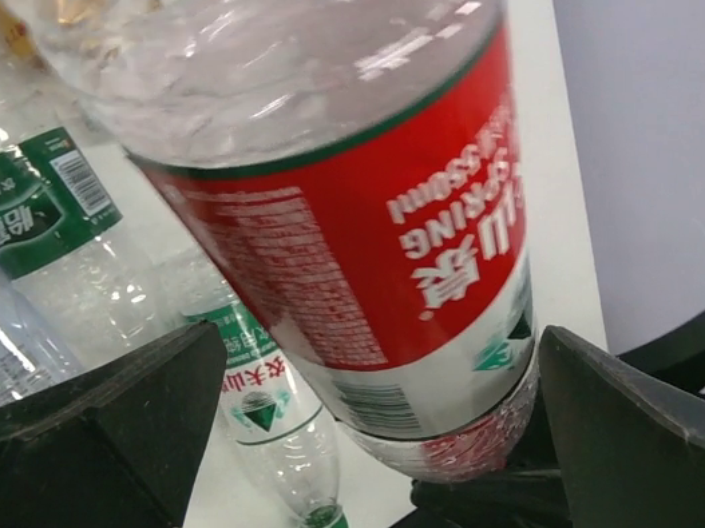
<question>I need the actual distance from the spot at x=628, y=513 to the spot at x=262, y=374, not the on-screen one.
A) 0.615 metres
B) 0.137 metres
C) 0.065 metres
D) 0.290 metres</question>
<answer>D</answer>
<question>For the log: distance between the spot at x=633, y=169 and the spot at x=621, y=182?</question>
<answer>0.024 metres</answer>
<question>How far do you reckon the spot at x=583, y=36 is from the spot at x=674, y=246?
A) 0.302 metres
B) 0.151 metres
C) 0.106 metres
D) 0.213 metres</question>
<answer>A</answer>
<question>Compute the depth of the spot at x=583, y=36 in camera coordinates.
A) 0.225 metres
B) 0.410 metres
C) 0.123 metres
D) 0.747 metres</question>
<answer>D</answer>
<question>depth of the spot at x=621, y=182
A) 3.502 metres
B) 1.626 metres
C) 0.755 metres</question>
<answer>C</answer>
<question>Which is farther away in this picture, the spot at x=633, y=169 or the spot at x=628, y=513?
A) the spot at x=633, y=169
B) the spot at x=628, y=513</question>
<answer>A</answer>
<question>How far is the spot at x=262, y=374 from me, looking through this camera?
A) 0.104 metres
B) 0.056 metres
C) 0.358 metres
D) 0.193 metres</question>
<answer>C</answer>
<question>What distance is the spot at x=377, y=512 from the camera at?
A) 0.345 metres
B) 0.677 metres
C) 0.246 metres
D) 0.483 metres</question>
<answer>D</answer>
